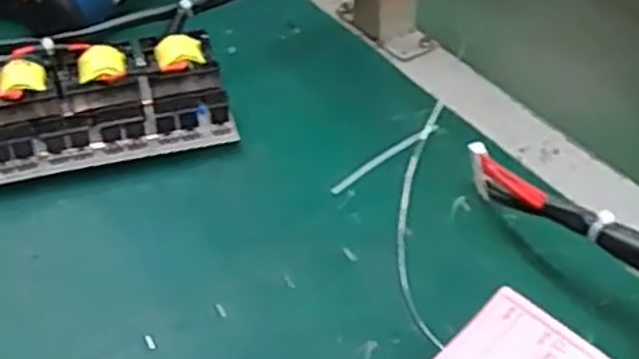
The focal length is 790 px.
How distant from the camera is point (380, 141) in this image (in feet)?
1.939

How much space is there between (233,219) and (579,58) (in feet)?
1.143

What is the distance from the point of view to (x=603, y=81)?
0.683 metres

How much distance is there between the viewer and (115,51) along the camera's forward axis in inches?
23.12

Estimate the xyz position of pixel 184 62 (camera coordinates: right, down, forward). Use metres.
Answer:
(-0.099, -0.085, 0.568)

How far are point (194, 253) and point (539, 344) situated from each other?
0.778 feet

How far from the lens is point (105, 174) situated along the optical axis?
557 millimetres

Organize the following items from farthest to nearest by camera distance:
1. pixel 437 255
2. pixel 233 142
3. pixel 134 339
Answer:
pixel 233 142 > pixel 437 255 > pixel 134 339

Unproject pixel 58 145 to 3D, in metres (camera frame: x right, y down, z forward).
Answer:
(-0.185, -0.024, 0.548)

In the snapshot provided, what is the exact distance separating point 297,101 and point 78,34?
17.8 centimetres

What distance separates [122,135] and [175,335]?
0.529 feet

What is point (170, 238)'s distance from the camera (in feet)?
1.722

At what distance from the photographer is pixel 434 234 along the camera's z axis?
531 millimetres

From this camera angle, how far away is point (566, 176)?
0.574 meters

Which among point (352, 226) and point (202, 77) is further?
point (202, 77)

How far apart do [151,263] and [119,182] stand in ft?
0.267

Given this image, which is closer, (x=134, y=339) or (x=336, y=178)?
(x=134, y=339)

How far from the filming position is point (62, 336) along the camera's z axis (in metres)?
0.461

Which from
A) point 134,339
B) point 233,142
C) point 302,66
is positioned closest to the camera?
point 134,339

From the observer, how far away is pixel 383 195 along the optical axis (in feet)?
1.816

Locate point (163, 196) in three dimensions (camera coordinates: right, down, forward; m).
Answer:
(-0.111, 0.012, 0.557)

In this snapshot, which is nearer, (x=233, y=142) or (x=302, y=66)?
(x=233, y=142)

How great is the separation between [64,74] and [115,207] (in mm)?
121
